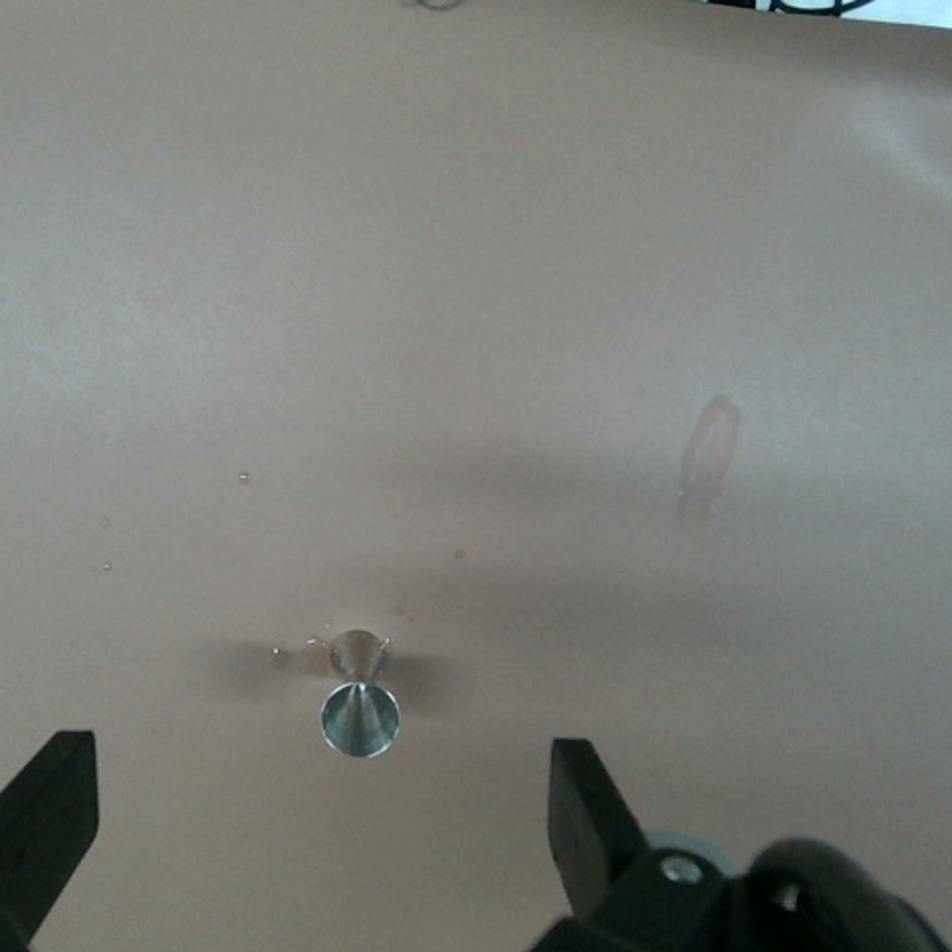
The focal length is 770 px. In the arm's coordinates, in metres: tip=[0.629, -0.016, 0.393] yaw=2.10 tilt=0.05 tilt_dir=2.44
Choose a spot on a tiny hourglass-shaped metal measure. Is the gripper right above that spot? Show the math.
Tiny hourglass-shaped metal measure: at (357, 713)
Going straight down, the gripper lands at: (331, 530)
Error right in the picture: about 0.014 m
Error up in the picture: about -0.101 m
Picture right, in the arm's axes = (cos(yaw), sin(yaw)) = (cos(2.10), sin(2.10)) = (-0.505, 0.863)
Picture up, in the arm's axes = (-sin(yaw), cos(yaw)) = (-0.863, -0.505)
Move = error right * picture right + error up * picture up = 0.014 * (-0.505, 0.863) + (-0.101) * (-0.863, -0.505) = (0.080, 0.063) m
Target = tip + move = (0.629, -0.016) + (0.080, 0.063) = (0.709, 0.047) m
Distance to move = sqrt(0.080^2 + 0.063^2) = 0.102 m
Lined up (within 0.02 m)? 0.102 >= 0.02, so no
